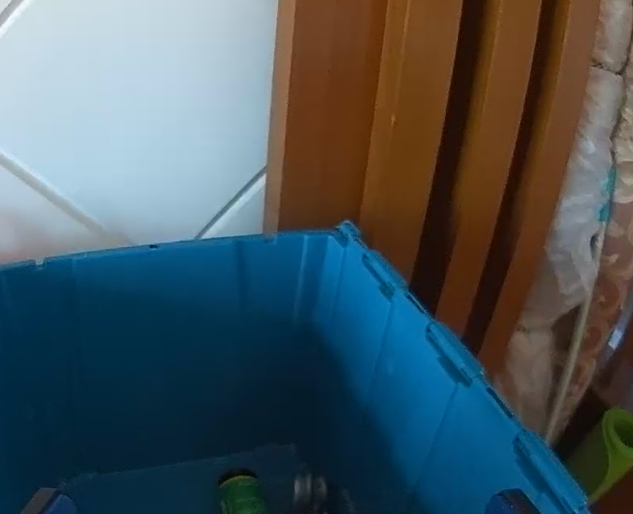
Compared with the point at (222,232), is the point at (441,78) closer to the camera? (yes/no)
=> Yes.
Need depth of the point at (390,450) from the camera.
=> 41.2 cm.
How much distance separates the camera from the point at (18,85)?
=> 51.0 cm.
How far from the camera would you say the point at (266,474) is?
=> 56.7 cm.
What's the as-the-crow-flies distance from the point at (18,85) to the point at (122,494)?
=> 52.2 cm.
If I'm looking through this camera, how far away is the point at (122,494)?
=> 50.5 cm.
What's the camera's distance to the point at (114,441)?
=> 51.8 cm.
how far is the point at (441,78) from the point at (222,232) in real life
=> 38.6 cm.
